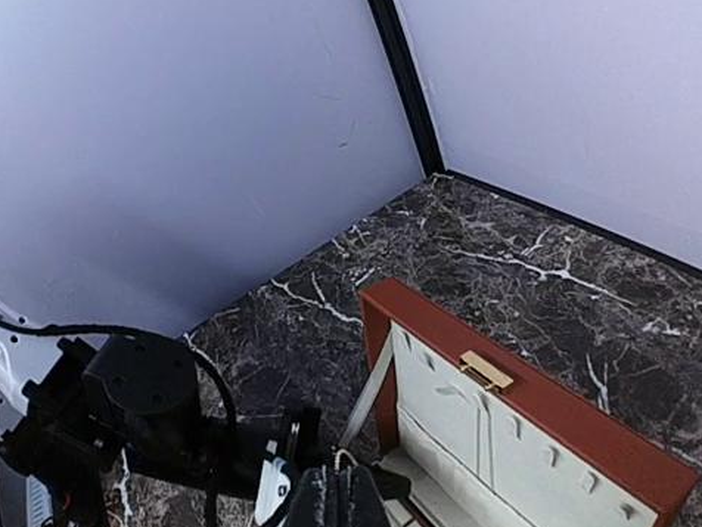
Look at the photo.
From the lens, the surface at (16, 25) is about 51.5 centimetres away.
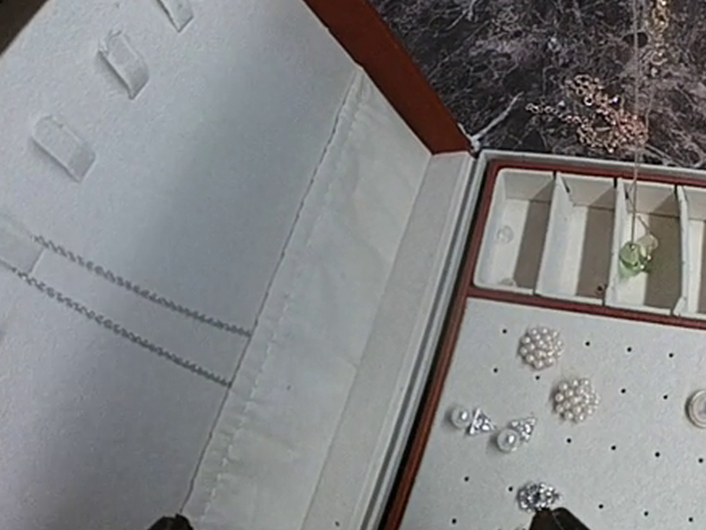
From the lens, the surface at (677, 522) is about 13.3 centimetres away.
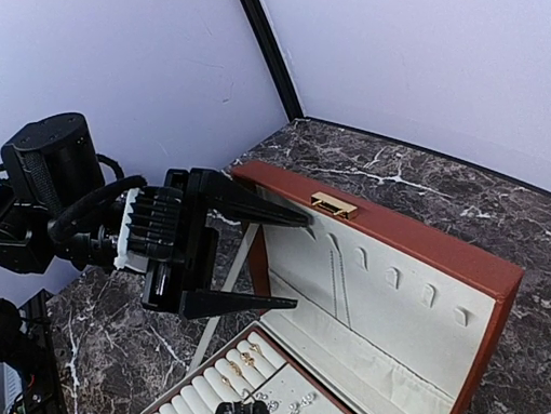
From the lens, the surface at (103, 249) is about 25.4 centimetres away.
